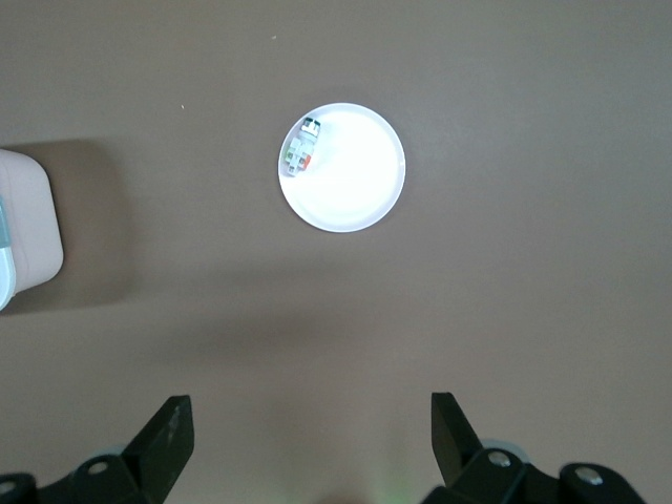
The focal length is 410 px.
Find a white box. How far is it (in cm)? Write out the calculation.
Position in the image: (32, 261)
Edges: (31, 160), (31, 287)
Size in the image = 287 − 160 = 127 px
Real size ≈ 18.4 cm
Depth = focal length × real size ÷ size in the image = 410 × 18.4 ÷ 127 = 59.4 cm
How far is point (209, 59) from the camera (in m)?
0.588
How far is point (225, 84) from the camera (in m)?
0.593
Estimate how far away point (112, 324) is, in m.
0.650
